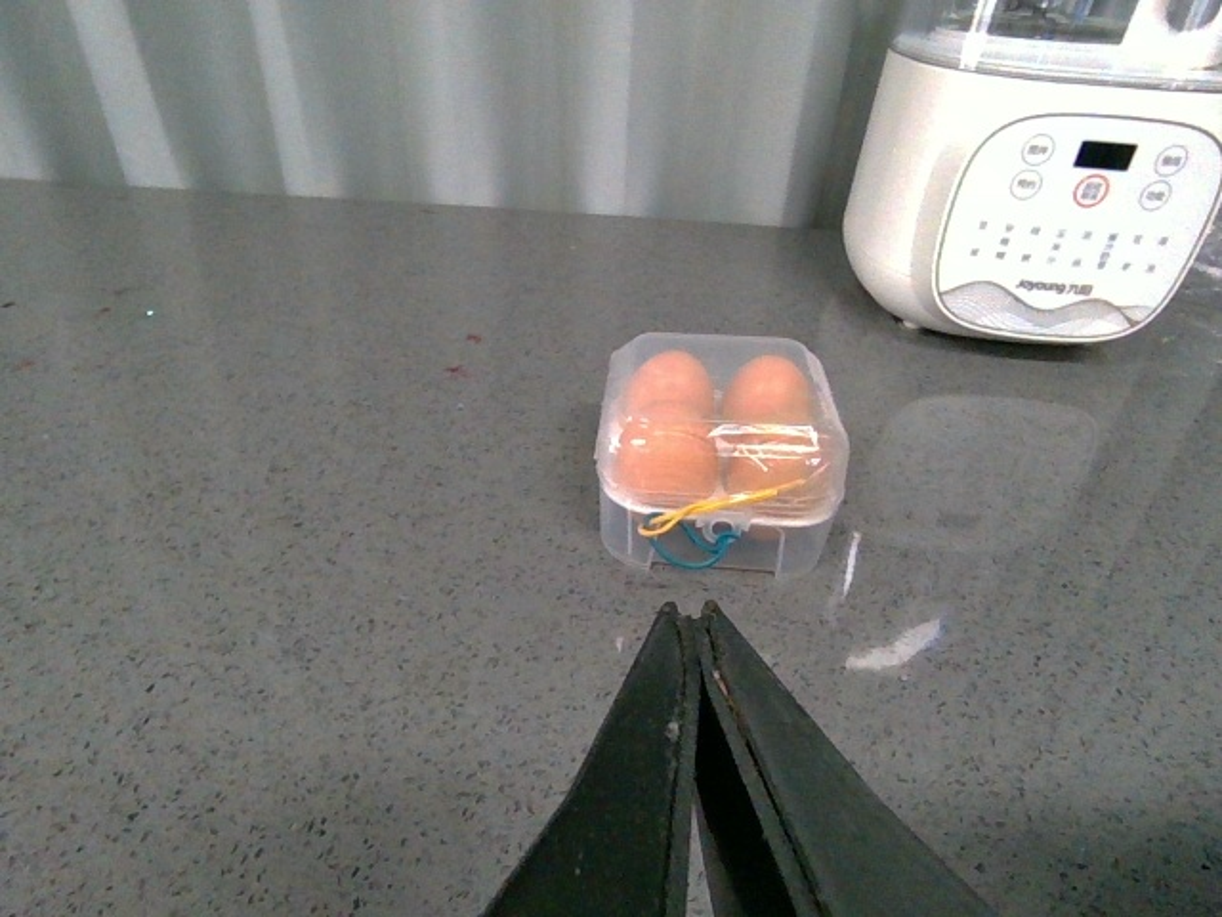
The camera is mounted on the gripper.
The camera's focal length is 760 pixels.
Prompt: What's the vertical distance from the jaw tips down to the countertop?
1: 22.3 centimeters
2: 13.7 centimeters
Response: 2

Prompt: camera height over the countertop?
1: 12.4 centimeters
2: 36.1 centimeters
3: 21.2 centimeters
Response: 3

